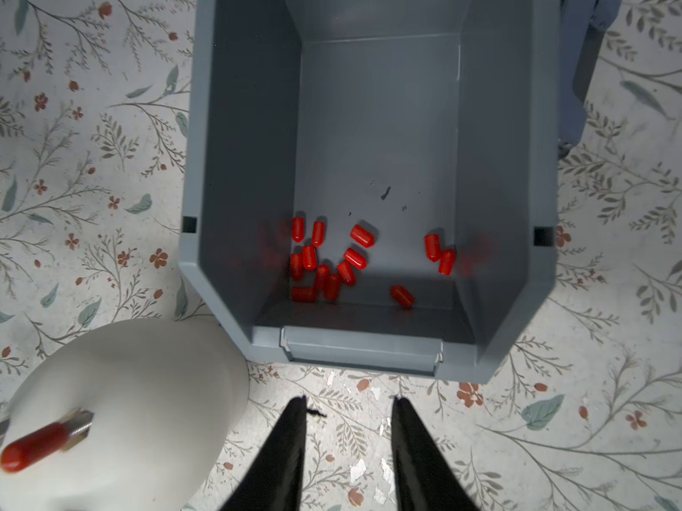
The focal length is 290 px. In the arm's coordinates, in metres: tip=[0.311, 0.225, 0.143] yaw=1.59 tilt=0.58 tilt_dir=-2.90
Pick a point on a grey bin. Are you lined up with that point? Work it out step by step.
Grey bin: at (377, 112)
Where the gripper would land: (371, 357)
Gap right in the image ≈ 0.000 m
Gap up in the image ≈ 0.166 m
Image right, in the arm's axes = (cos(yaw), sin(yaw)) = (cos(1.59), sin(1.59)) = (-0.019, 1.000)
Image up, in the arm's axes = (-sin(yaw), cos(yaw)) = (-1.000, -0.019)
Move = gap right × image right + gap up × image up = 0.000 × (-0.019, 1.000) + 0.166 × (-1.000, -0.019) = (-0.166, -0.003) m
New position = tip + move = (0.311, 0.225) + (-0.166, -0.003) = (0.145, 0.222) m
Length of the move = √((-0.166)² + (-0.003)²) = 0.166 m
Lined up (within 0.02 m)? 0.166 ≥ 0.02, so no
